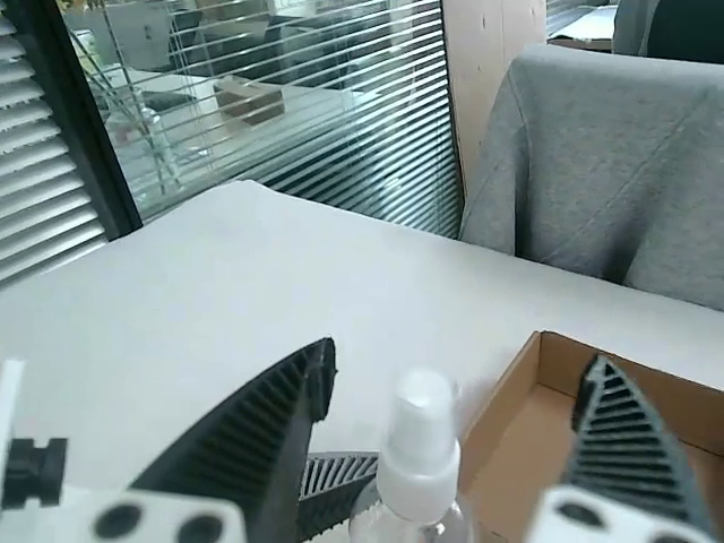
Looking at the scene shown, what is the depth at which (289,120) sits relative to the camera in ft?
3.08

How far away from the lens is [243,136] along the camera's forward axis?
2.861 feet

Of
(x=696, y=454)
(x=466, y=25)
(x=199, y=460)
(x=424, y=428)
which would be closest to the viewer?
(x=199, y=460)

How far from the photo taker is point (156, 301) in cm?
52.3

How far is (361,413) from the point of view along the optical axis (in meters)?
0.38

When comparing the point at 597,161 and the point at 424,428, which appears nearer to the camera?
the point at 424,428

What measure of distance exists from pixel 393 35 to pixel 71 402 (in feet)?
3.12

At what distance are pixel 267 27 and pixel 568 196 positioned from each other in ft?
1.97

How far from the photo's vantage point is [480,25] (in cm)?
115.7

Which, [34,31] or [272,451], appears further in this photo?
[34,31]

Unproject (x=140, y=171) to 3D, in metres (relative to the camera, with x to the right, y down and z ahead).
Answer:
(-0.332, -0.145, 0.738)

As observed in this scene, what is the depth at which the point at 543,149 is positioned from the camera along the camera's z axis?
0.51 meters

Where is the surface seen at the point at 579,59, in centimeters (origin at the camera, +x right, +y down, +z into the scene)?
(18.1, -18.5, 44.6)

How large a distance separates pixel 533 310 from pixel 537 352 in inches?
3.47

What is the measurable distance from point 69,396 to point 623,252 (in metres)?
0.52

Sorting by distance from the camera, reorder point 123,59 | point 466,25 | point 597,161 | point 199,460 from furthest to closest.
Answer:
point 466,25
point 123,59
point 597,161
point 199,460

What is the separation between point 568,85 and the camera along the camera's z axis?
461mm

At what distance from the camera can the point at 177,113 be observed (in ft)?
2.53

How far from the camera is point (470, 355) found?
420mm

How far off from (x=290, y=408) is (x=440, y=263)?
443 mm

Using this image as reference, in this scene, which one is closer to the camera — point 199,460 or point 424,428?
point 199,460

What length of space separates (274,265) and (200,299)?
0.09 metres

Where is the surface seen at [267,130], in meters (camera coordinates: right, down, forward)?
(-0.185, -0.251, 0.908)
